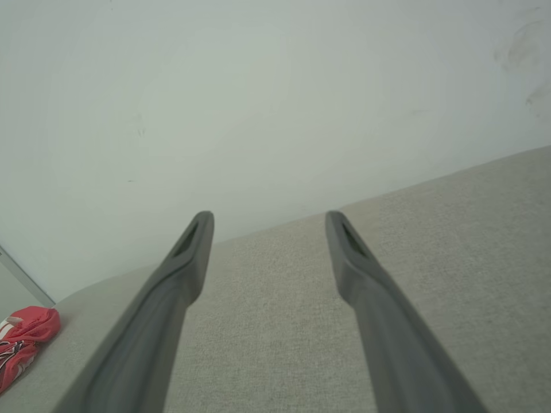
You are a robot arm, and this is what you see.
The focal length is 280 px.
Question: Please tell me the depth of the point at x=19, y=211 as seen from the camera. Reply in plain English.
Answer: 801 millimetres from the camera.

Question: Estimate how far from the lens the point at x=336, y=347 is. Reply in plain English.
Answer: I'd say 248 millimetres.

Question: quick check: the point at x=410, y=194 or the point at x=201, y=378 closer to cam? Reply in plain English.
Answer: The point at x=201, y=378.

Question: The point at x=106, y=360 — depth? Reply in plain English.
Answer: Roughly 56 millimetres.

Question: Do you think the point at x=437, y=212 or the point at x=276, y=88 is closer to the camera? Reply in plain English.
Answer: Going with the point at x=437, y=212.

Question: What's the straight distance from the point at x=106, y=360 over to the point at x=276, y=88? Reply in plain English.
Answer: Somewhere around 563 millimetres.

